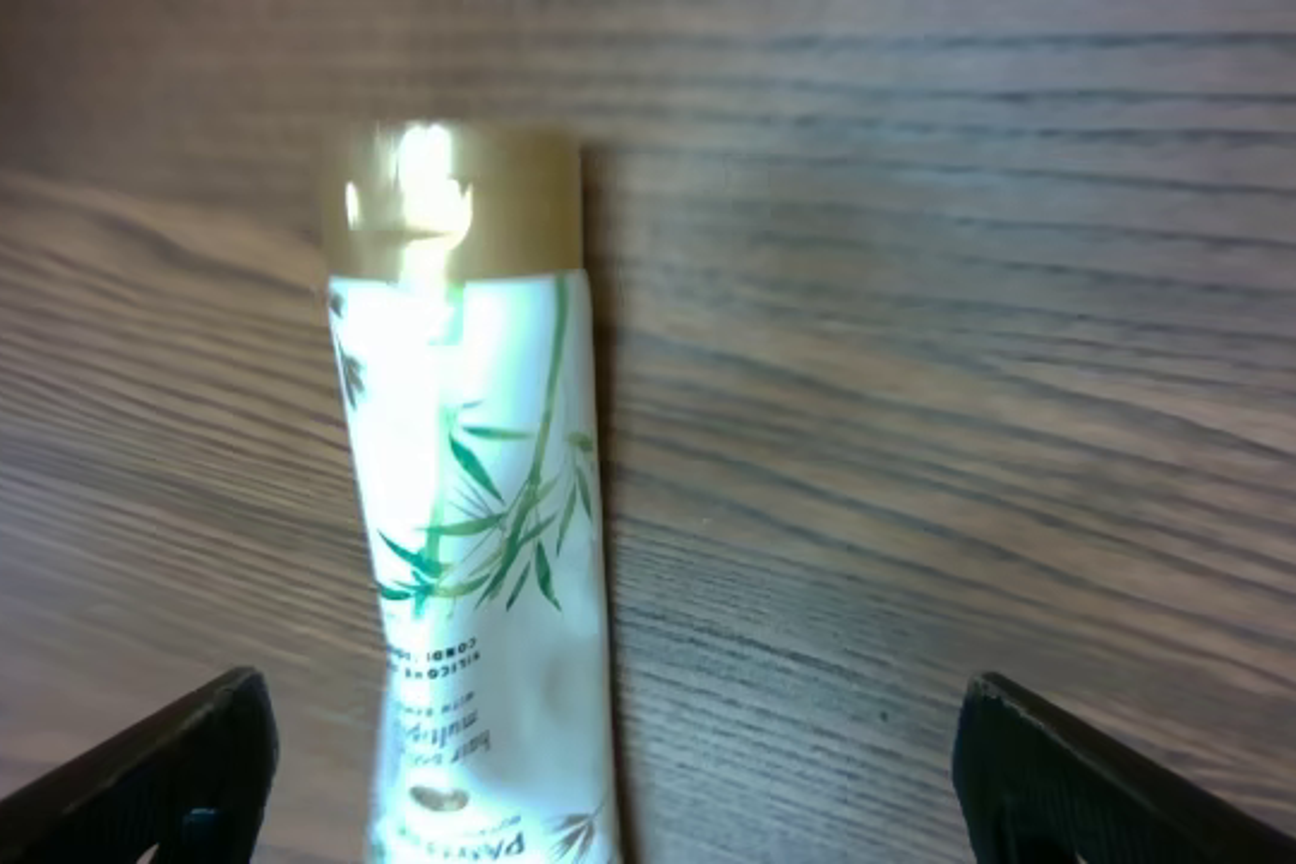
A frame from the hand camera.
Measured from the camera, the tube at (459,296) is 133 mm away.
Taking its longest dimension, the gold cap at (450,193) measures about 46 mm.
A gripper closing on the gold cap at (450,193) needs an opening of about 26 mm.
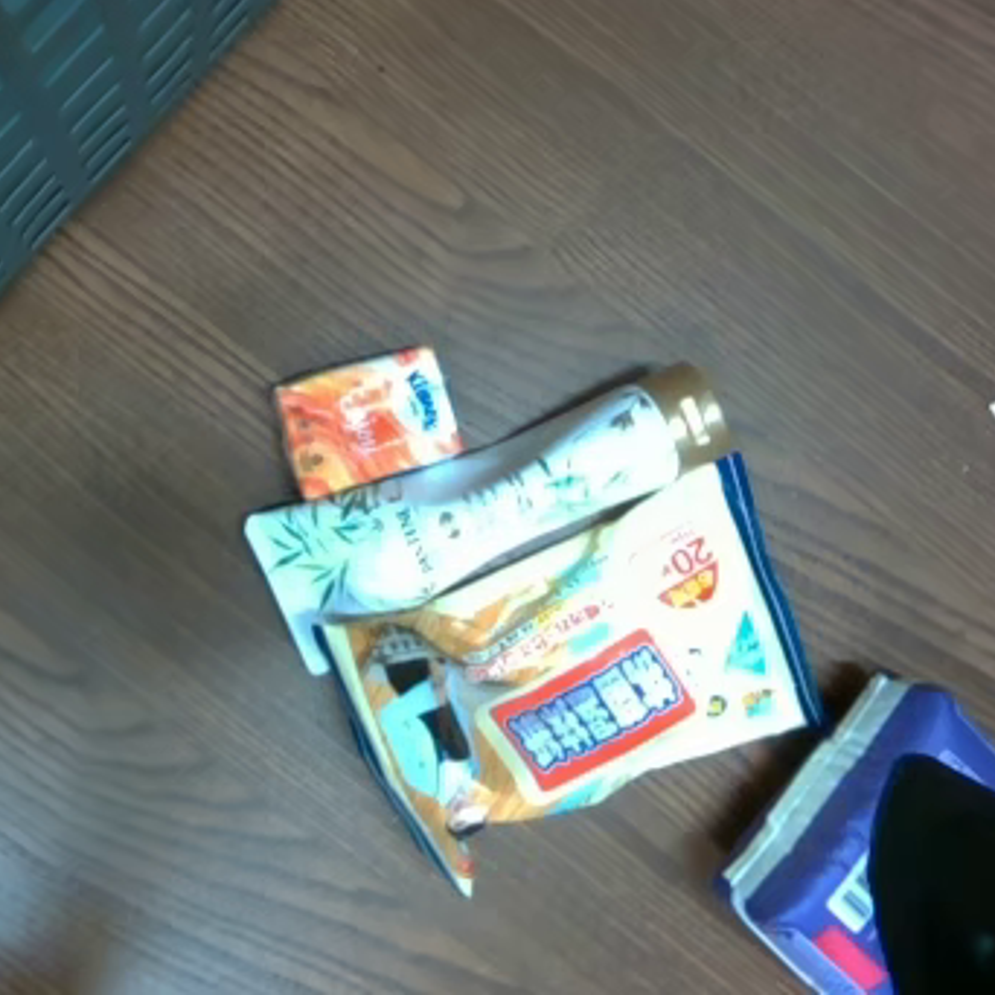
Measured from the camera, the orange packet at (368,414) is 416 mm away.
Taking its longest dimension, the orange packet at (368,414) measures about 73 mm.
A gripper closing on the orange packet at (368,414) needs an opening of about 51 mm.
